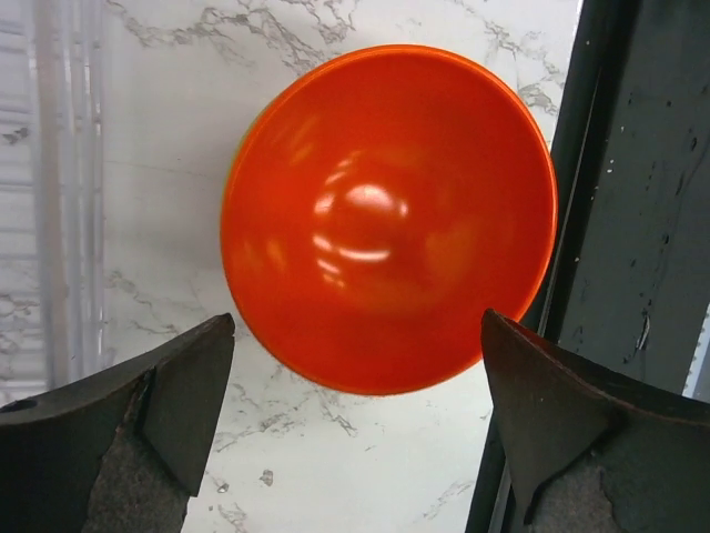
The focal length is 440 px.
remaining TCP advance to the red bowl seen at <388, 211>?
Approximately 5.6 cm.
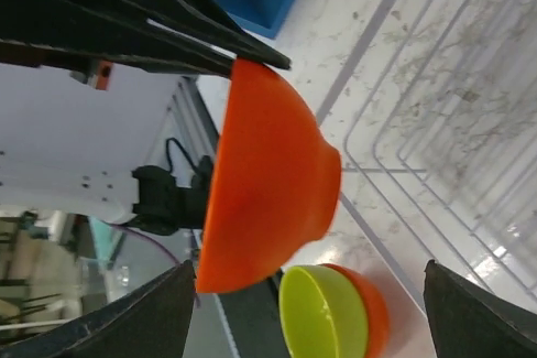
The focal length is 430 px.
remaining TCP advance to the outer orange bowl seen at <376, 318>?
Approximately 8.9 cm.
